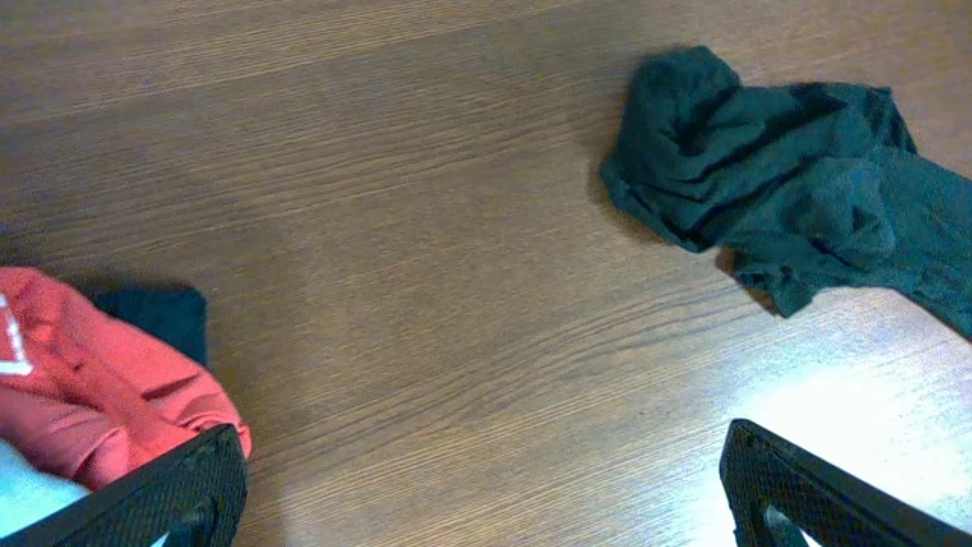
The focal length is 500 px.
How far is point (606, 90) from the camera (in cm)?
38.2
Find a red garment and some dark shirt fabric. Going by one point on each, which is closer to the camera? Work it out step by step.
Red garment: pixel (116, 400), depth: about 24.8 cm
Dark shirt fabric: pixel (778, 173), depth: about 34.9 cm
Compare the depths: 24.8 < 34.9
Answer: red garment
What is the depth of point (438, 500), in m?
0.33
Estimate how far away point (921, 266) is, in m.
0.38
